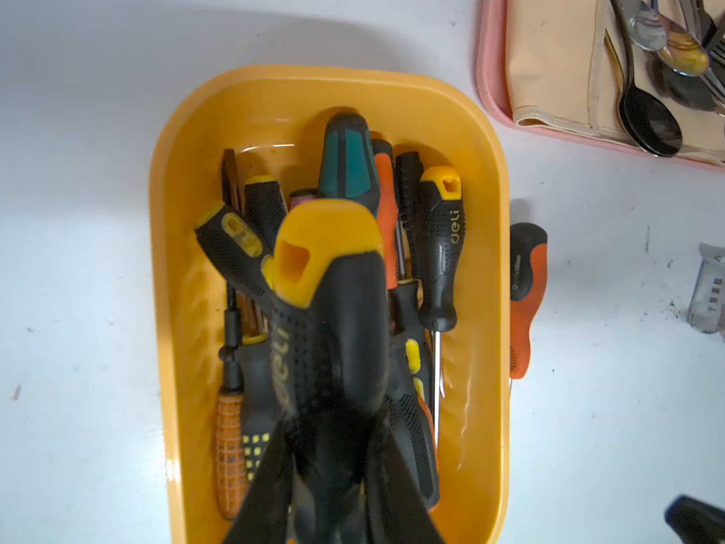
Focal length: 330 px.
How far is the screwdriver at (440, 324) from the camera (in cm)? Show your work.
True size ≈ 13.7 cm
Opposite edges: (440, 166), (440, 411)
Size in pixels = 411 - 166 = 245 px
Distance = focal length × true size / size in pixels = 330 × 13.7 / 245 = 18.5 cm
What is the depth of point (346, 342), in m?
0.070
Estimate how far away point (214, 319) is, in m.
0.188
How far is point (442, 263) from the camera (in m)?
0.179
